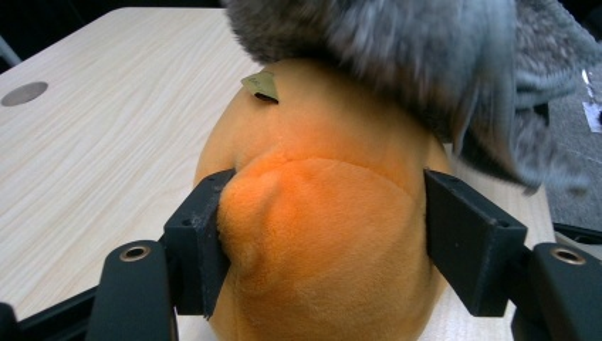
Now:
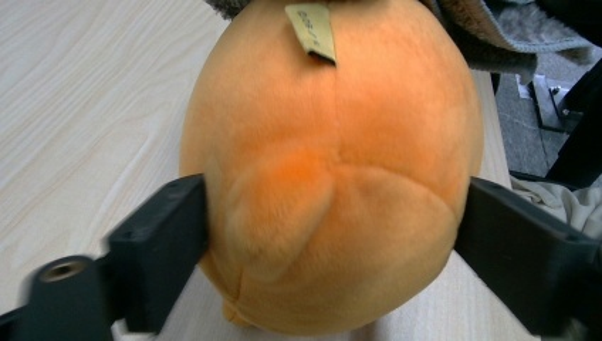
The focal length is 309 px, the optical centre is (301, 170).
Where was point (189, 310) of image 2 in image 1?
out of view
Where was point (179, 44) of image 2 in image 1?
[218, 115]
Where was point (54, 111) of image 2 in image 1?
[109, 182]
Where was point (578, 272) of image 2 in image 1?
on the gripper
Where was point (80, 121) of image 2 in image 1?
[128, 192]
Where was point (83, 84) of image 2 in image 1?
[134, 156]
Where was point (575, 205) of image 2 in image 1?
out of view
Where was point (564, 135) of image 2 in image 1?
out of view
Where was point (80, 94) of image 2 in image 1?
[131, 166]
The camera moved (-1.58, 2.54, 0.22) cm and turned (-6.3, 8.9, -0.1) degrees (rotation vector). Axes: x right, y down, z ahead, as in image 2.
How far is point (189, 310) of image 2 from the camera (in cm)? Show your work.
In image 1: out of view, so can't triangulate
Estimated depth ≈ 14.2 cm
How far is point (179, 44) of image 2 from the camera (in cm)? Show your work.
In image 1: (218, 115)
Lens distortion: small
Corrected for the turn = (218, 115) rotated by (6.3, -8.9, 0.1) degrees = (161, 75)
Disparity in y = 75 − 44 = 31 px
Pixels from centre = 75 − 170 = -95 px
Depth = (focal length × move down − pixels from centre × move ahead) / disparity = (309 × 2.54 − (-95) × 0.22) / 31 = (784.86 − (-20.9)) / 31 = 805.76 / 31 = 26.0 cm
